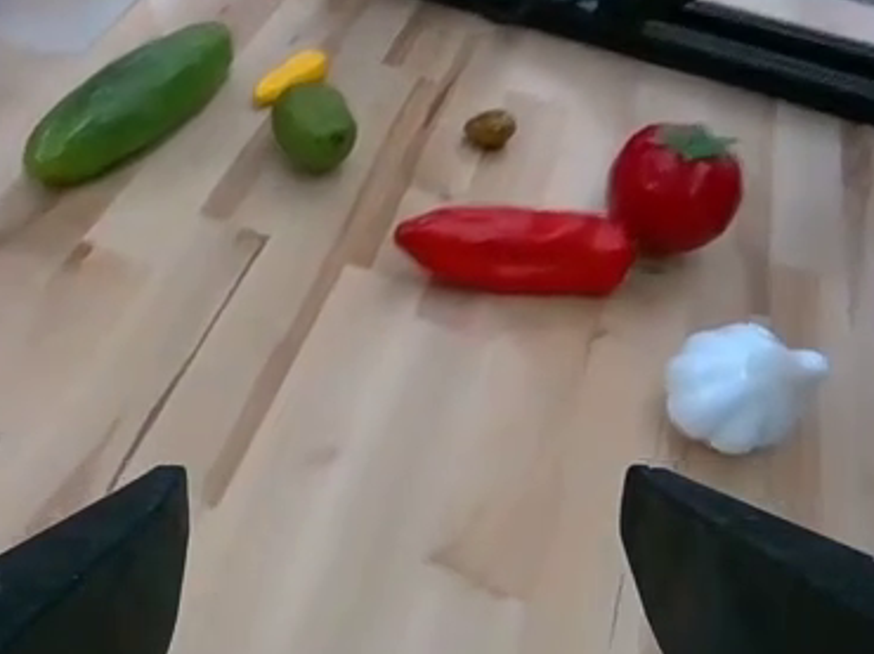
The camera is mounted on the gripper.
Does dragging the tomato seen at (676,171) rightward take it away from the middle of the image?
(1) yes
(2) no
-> 1
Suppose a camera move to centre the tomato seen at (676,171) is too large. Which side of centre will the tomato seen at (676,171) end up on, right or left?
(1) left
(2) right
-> 1
